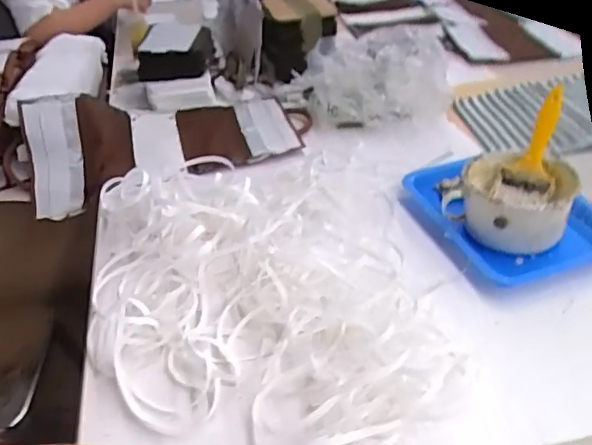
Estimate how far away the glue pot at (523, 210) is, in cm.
74.6
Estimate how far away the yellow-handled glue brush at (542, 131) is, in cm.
73.2
